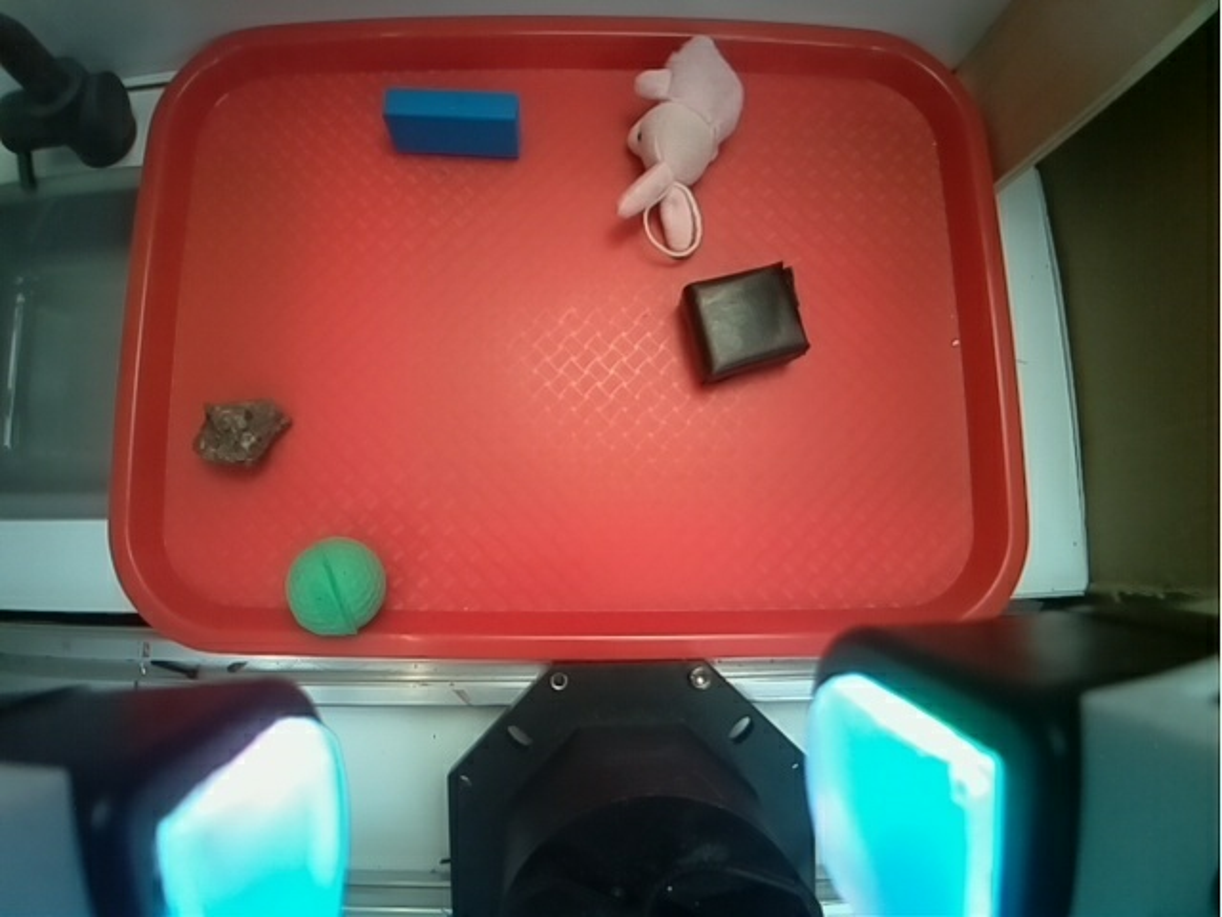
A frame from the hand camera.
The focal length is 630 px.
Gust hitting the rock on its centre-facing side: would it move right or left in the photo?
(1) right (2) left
(2) left

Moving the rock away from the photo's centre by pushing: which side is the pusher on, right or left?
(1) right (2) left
(1) right

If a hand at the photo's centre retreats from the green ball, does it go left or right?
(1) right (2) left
(1) right

